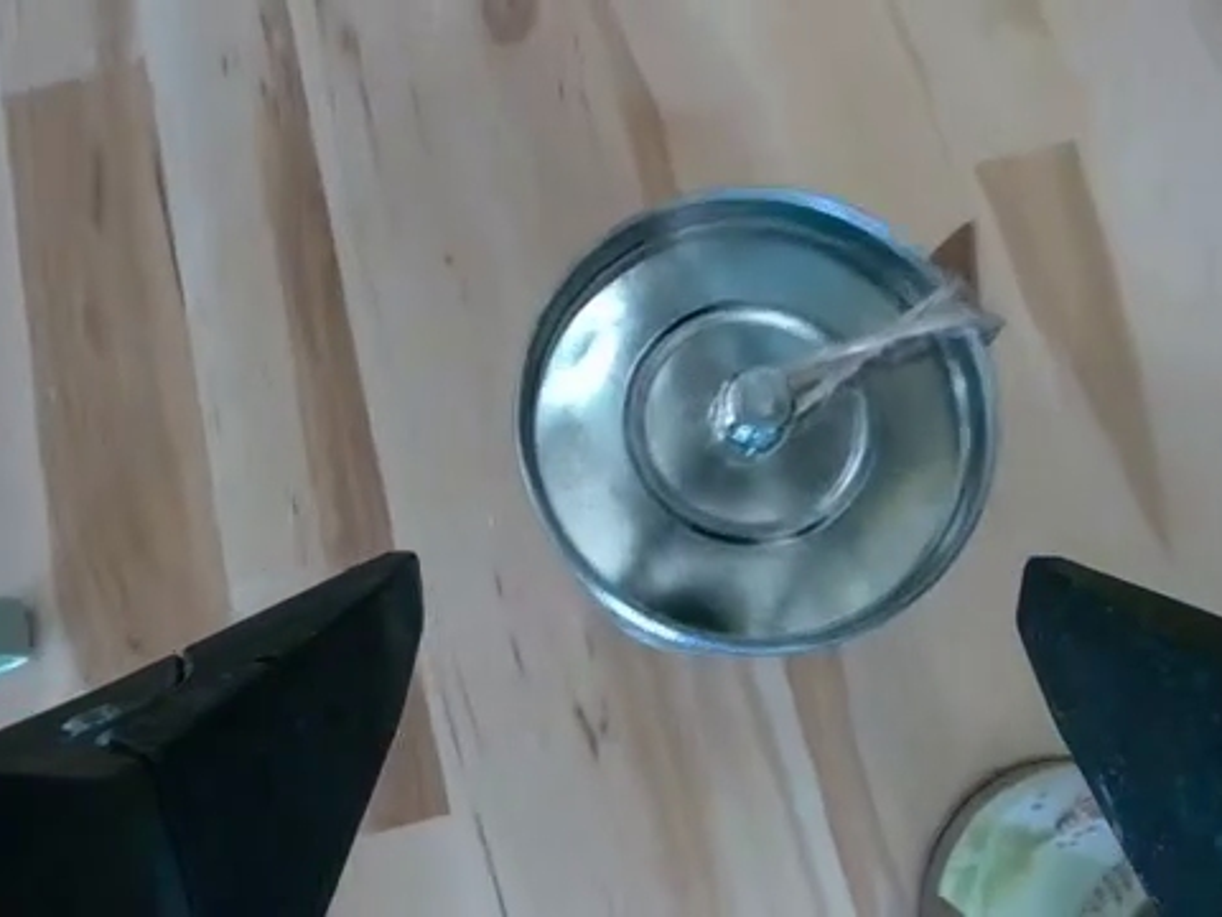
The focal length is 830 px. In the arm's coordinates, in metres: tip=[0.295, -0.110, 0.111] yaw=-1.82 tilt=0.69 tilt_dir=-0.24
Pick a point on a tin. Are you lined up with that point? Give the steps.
Tin: pixel (749, 556)
Going straight down, the gripper lands at: (713, 635)
Offset right in the image ≈ 0.006 m
Offset up in the image ≈ 0.013 m
Image right, in the arm's axes = (cos(yaw), sin(yaw)) = (cos(-1.82), sin(-1.82)) = (-0.247, -0.969)
Image up, in the arm's axes = (-sin(yaw), cos(yaw)) = (0.969, -0.247)
Move = offset right × image right + offset up × image up = 0.006 × (-0.247, -0.969) + 0.013 × (0.969, -0.247) = (0.011, -0.009) m
New position = tip + move = (0.295, -0.110) + (0.011, -0.009) = (0.306, -0.119) m
Distance to move = √(0.011² + (-0.009)²) = 0.014 m
Lined up (within 0.02 m)? 0.014 < 0.02, so yes
